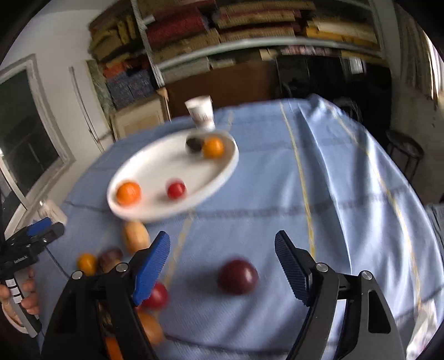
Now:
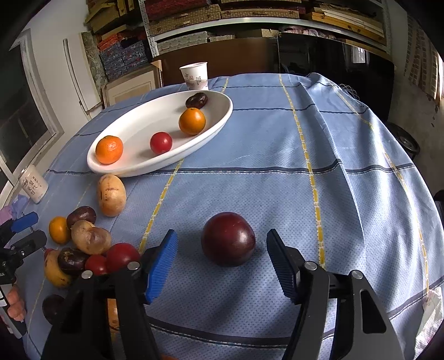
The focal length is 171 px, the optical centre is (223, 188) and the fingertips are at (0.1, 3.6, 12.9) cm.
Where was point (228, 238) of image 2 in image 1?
[237, 274]
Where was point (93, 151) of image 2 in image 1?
[113, 194]
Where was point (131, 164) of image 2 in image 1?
[151, 210]
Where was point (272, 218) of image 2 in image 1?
[273, 258]
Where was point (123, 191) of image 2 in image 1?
[147, 235]
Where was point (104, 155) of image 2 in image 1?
[124, 199]
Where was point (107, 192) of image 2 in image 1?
[133, 237]
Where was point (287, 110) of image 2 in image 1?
[288, 145]
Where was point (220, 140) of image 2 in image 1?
[228, 184]
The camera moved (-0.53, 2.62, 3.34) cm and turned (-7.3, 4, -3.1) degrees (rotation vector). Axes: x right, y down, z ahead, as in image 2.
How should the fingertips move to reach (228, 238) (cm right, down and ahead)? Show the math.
Same point in image 1: (237, 274)
Lens distortion: too large to triangulate
Depth: about 10.6 cm
Right of the camera = (x - centre x) * depth / focal length = (228 - 223) * 10.6 / 171 = 0.3 cm
Down from the camera = (y - centre y) * depth / focal length = (238 - 188) * 10.6 / 171 = 3.1 cm
From the fingertips = (right, down, depth) - fingertips = (0.3, 3.1, 10.6) - (0.1, 3.6, 12.9) = (0.2, -0.5, -2.3) cm
Between the fingers? maybe
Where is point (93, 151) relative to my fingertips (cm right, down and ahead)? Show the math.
Same point in image 1: (113, 194)
Lens distortion: too large to triangulate
Depth: about 22.3 cm
Right of the camera: about -22.0 cm
Down from the camera: about -6.3 cm
From the fingertips = (right, down, depth) - fingertips = (-22.0, -6.3, 22.3) - (0.1, 3.6, 12.9) = (-22.1, -9.9, 9.4) cm
Between the fingers? no
